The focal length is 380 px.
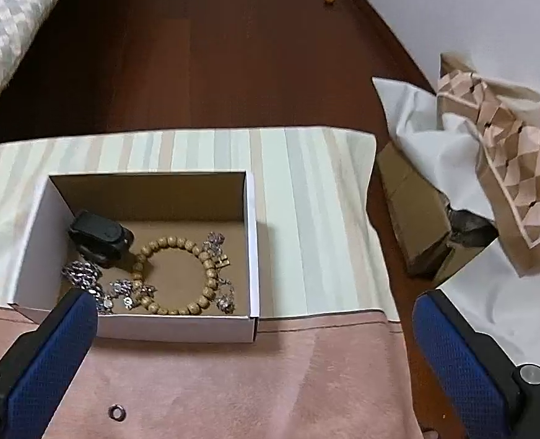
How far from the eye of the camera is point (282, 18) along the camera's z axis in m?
1.39

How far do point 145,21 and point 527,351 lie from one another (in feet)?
5.35

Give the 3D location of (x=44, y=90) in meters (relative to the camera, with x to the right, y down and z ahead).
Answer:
(-0.779, -0.428, 1.096)

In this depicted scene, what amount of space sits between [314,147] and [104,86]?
0.98 m

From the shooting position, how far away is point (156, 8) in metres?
1.41

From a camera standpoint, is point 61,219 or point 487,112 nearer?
point 61,219

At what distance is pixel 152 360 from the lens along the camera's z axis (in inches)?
11.19

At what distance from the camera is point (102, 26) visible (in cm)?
132.0

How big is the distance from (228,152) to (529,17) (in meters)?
0.73

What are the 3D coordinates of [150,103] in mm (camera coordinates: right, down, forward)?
(-361, -346, 1080)

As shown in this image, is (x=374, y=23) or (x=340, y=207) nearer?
(x=340, y=207)

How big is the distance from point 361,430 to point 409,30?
4.116ft

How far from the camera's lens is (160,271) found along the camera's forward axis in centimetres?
32.5

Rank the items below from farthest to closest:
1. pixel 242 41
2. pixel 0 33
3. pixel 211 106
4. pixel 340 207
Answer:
pixel 242 41, pixel 211 106, pixel 0 33, pixel 340 207

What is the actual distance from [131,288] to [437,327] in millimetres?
273

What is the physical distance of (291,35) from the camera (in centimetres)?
132.1

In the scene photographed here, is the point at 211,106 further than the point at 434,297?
Yes

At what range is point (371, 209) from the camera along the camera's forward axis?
91.6cm

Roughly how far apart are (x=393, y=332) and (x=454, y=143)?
0.52 meters

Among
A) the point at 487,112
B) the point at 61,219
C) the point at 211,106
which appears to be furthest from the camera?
the point at 211,106

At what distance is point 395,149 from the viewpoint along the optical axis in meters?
0.82

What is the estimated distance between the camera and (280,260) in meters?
0.34

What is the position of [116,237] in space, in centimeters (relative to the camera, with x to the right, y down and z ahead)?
(-11.8, 1.6, 27.9)
